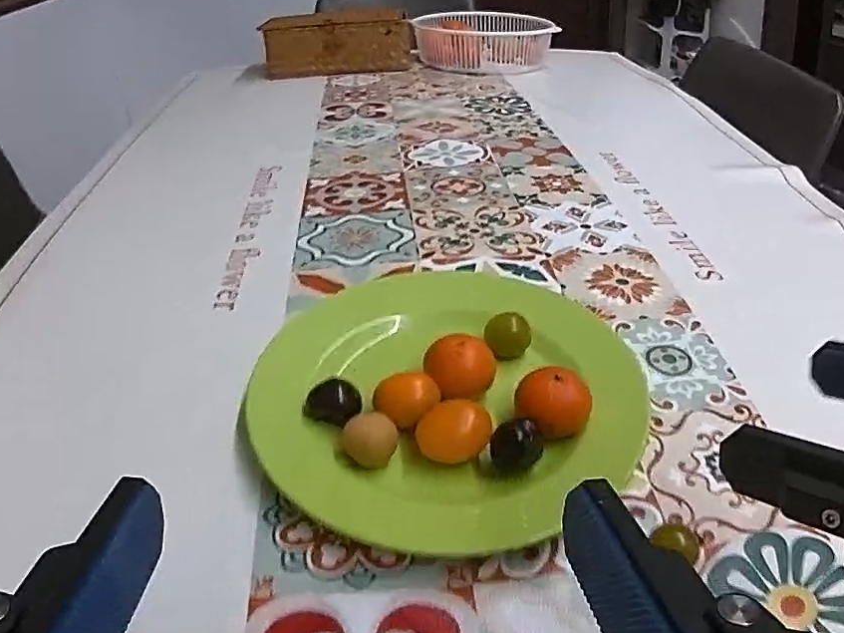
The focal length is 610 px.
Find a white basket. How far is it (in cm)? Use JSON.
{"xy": [455, 39], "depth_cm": 91.6}
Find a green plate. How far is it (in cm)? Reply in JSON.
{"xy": [367, 332], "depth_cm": 38.2}
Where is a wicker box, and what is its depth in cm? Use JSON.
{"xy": [339, 39], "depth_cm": 96.1}
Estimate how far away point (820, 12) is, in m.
1.348
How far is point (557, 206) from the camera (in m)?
0.531
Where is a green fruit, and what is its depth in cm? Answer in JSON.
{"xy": [505, 332], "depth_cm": 35.2}
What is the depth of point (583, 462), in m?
0.280
